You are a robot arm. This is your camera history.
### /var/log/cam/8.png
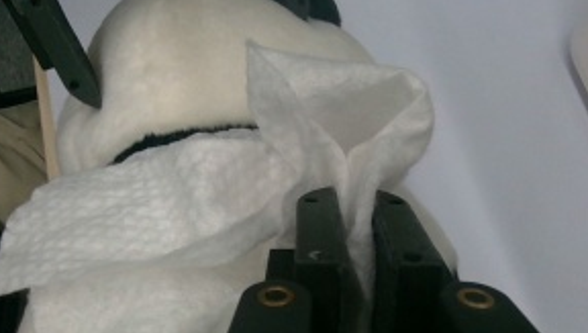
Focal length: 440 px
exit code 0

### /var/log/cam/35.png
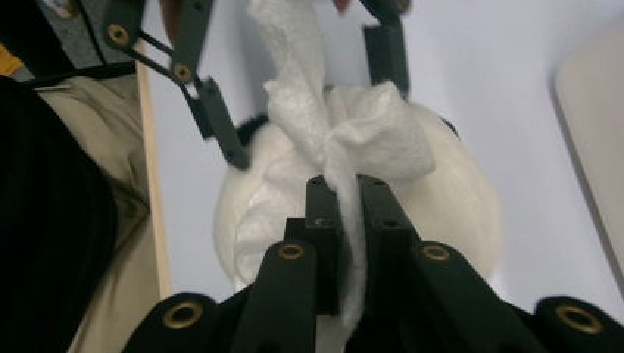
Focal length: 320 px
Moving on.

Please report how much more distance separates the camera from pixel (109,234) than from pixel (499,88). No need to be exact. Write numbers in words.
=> Six centimetres
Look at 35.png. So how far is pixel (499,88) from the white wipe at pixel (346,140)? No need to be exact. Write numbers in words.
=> Twenty-three centimetres
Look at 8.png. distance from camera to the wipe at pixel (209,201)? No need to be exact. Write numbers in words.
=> Twelve centimetres
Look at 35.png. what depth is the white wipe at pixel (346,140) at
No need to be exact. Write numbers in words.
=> Ten centimetres
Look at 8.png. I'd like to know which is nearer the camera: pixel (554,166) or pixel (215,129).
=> Pixel (215,129)
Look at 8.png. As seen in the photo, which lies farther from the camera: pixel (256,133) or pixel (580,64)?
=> Pixel (580,64)
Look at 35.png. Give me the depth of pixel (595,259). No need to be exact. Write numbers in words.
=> Twenty-three centimetres
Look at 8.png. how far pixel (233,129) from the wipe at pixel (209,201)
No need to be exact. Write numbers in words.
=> Three centimetres
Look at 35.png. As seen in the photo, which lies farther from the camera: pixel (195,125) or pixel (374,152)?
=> Pixel (195,125)
